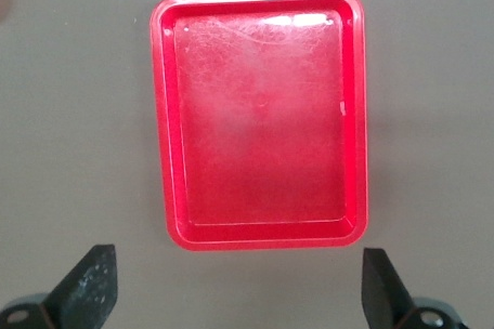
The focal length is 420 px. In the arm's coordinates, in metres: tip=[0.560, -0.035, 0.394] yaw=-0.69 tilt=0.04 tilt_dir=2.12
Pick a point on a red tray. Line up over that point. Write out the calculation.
Red tray: at (260, 70)
Going straight down, the gripper lands at: (272, 118)
Gap right in the picture: about -0.015 m
Gap up in the picture: about 0.064 m
Picture right, in the arm's axes = (cos(yaw), sin(yaw)) = (cos(-0.69), sin(-0.69)) = (0.771, -0.637)
Picture up, in the arm's axes = (-sin(yaw), cos(yaw)) = (0.637, 0.771)
Move = gap right * picture right + gap up * picture up = -0.015 * (0.771, -0.637) + 0.064 * (0.637, 0.771) = (0.029, 0.059) m
New position = tip + move = (0.560, -0.035) + (0.029, 0.059) = (0.589, 0.024) m
Distance to move = sqrt(0.029^2 + 0.059^2) = 0.066 m
Lined up already (within 0.02 m)? 0.066 >= 0.02, so no
